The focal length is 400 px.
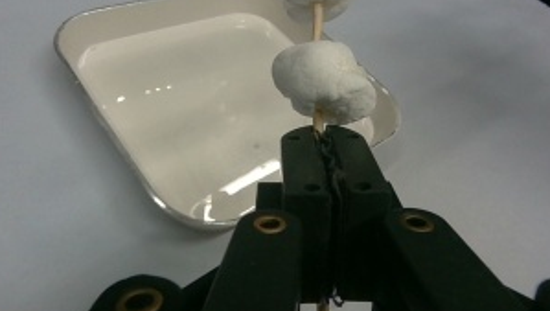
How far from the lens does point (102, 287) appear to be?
0.152 metres

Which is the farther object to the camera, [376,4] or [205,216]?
[376,4]

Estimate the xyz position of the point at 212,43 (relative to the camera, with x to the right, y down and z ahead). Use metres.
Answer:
(-0.040, -0.071, 0.253)

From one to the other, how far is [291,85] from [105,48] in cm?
15.6

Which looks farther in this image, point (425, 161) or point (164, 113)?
point (425, 161)

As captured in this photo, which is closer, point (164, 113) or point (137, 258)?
point (137, 258)

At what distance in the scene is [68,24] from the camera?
0.688 ft

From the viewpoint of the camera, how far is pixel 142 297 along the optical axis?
6.0 cm

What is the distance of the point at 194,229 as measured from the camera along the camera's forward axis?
0.574ft

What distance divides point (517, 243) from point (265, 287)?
205mm

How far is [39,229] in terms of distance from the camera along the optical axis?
0.160 meters

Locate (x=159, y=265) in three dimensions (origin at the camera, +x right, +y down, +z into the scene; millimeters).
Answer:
(-47, 44, 162)

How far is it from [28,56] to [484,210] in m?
0.264

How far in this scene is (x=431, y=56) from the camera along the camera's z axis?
1.012ft

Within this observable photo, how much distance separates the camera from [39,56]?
0.708ft

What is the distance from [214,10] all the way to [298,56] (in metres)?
0.173

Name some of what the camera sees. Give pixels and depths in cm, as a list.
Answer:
- thin wooden skewer [315, 17]: 14.0 cm

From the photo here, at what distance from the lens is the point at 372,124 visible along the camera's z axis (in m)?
0.237
